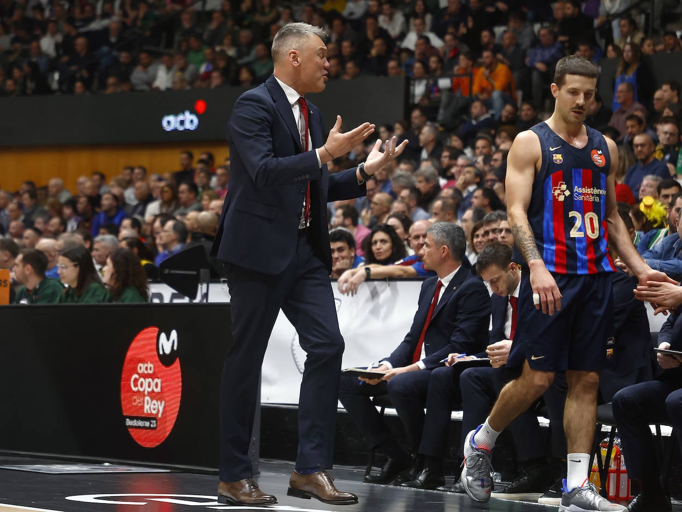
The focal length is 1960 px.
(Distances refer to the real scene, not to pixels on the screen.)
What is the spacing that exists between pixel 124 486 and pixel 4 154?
3052 cm

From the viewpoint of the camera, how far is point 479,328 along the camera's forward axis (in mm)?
12303

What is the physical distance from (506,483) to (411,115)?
17.1 m

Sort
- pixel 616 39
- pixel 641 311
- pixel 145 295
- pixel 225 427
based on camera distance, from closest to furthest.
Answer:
pixel 225 427
pixel 641 311
pixel 145 295
pixel 616 39

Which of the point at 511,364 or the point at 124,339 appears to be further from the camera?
the point at 124,339

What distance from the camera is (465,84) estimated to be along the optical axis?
27700mm

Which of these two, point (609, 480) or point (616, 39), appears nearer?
point (609, 480)

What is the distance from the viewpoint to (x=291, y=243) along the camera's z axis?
28.0 feet

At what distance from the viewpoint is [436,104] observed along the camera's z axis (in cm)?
2862

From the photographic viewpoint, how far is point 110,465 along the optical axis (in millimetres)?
12245

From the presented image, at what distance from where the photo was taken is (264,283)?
8.56 meters

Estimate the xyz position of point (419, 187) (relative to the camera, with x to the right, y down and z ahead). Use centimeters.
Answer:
(89, -78, 2220)

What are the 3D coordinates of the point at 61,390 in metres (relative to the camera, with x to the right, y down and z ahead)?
(-1.86, 0.90, 13.10)

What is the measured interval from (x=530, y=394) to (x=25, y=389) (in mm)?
5297

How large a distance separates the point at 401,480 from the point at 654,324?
181cm

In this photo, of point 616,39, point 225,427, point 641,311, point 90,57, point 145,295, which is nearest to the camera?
point 225,427

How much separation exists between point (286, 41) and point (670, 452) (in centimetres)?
327

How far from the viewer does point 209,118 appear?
34348mm

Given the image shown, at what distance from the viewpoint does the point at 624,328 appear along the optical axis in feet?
35.2

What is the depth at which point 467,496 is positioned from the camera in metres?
10.5

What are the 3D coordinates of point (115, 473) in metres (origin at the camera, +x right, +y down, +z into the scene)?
(-1.29, 1.24, 11.24)

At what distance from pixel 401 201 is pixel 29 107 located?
1780cm

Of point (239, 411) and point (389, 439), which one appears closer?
point (239, 411)
